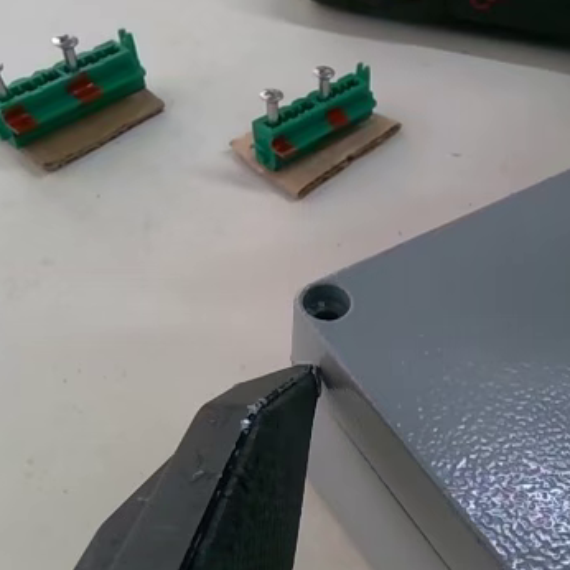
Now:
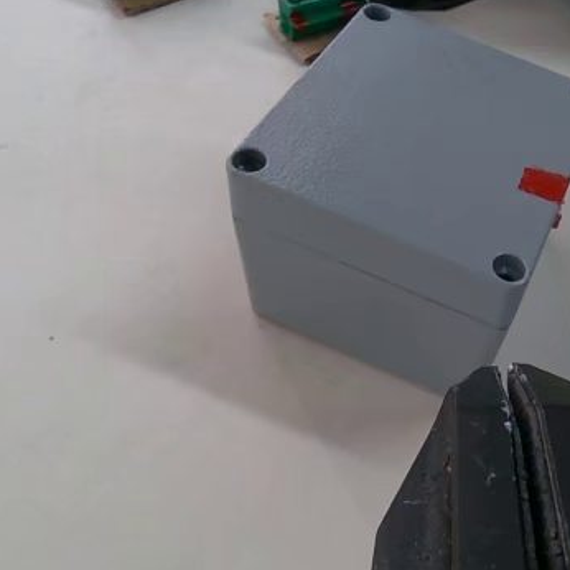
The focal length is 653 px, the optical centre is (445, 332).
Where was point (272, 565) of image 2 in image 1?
out of view
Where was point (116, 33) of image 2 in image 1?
[37, 198]
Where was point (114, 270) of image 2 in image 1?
hidden
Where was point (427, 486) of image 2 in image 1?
on the gripper
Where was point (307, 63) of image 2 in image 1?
[302, 197]
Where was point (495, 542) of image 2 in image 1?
on the gripper
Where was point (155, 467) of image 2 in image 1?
out of view
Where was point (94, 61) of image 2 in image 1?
[18, 243]
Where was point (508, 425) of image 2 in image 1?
on the gripper
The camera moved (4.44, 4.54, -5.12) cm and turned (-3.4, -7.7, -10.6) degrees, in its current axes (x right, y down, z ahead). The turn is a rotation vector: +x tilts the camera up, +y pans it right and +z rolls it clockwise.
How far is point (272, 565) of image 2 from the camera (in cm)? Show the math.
In image 1: out of view, so can't triangulate
Depth by eye: about 15.3 cm
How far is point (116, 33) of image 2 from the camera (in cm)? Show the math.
In image 1: (37, 198)
Lens distortion: too large to triangulate
Depth by eye: about 24.0 cm
